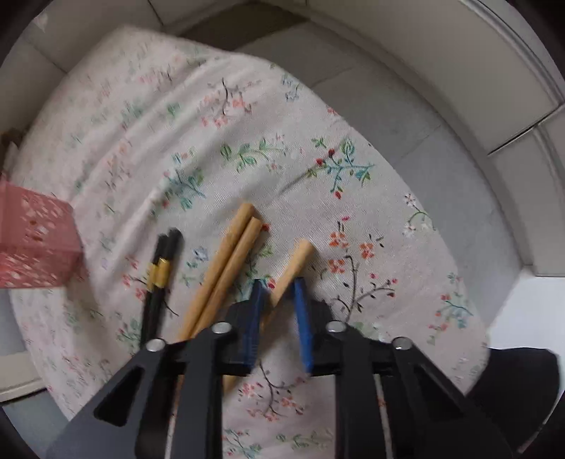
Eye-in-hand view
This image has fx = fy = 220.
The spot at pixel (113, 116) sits 15.6cm from the camera.
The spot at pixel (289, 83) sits 13.6cm from the camera.
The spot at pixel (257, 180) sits 13.0cm from the camera.
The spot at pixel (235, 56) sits 14.9cm from the camera.
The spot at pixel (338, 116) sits 13.1cm from the camera.
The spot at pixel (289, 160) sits 12.9cm from the camera.
